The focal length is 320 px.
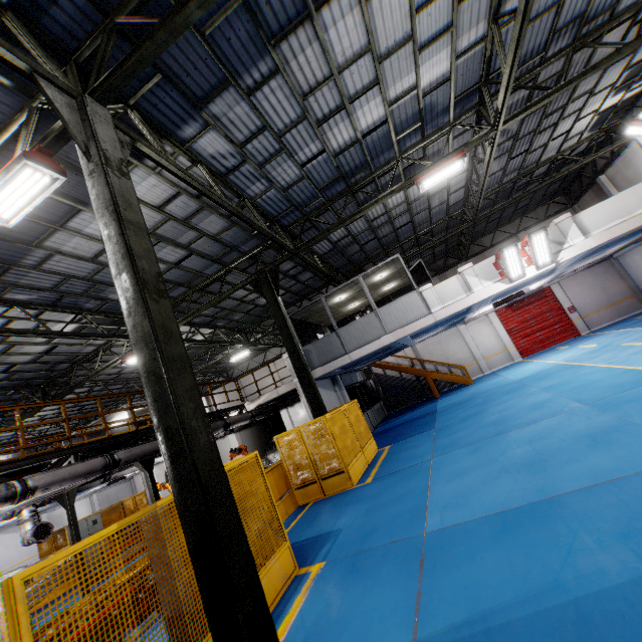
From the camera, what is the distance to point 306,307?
15760 mm

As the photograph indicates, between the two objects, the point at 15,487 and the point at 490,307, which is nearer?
the point at 15,487

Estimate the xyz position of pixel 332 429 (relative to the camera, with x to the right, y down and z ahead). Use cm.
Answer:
(36, 344, 1018)

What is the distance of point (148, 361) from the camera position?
380 cm

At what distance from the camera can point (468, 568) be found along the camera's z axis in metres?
4.01

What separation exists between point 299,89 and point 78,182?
5.45 m

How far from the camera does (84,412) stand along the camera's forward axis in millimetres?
24215

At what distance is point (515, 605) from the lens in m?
3.19

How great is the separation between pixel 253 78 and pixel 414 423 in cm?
1492

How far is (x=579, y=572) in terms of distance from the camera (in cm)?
325

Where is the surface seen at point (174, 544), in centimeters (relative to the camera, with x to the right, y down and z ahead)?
(-190, 290, 418)

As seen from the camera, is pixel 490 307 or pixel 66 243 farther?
pixel 490 307

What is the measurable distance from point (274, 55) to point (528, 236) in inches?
390

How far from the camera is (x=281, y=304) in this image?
39.7 ft

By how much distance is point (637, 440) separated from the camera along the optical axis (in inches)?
206

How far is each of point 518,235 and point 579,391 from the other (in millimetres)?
17226

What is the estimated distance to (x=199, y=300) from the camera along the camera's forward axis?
594 inches

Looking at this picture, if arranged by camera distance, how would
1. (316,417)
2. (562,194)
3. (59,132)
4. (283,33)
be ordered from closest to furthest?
(59,132) → (283,33) → (316,417) → (562,194)

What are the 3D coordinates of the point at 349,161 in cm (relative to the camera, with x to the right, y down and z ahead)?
(91, -513, 1033)

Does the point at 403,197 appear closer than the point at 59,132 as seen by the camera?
No

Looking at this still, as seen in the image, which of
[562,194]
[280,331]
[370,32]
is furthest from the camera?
[562,194]

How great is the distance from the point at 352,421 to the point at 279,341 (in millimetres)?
16820

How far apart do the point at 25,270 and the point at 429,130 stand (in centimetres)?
1289
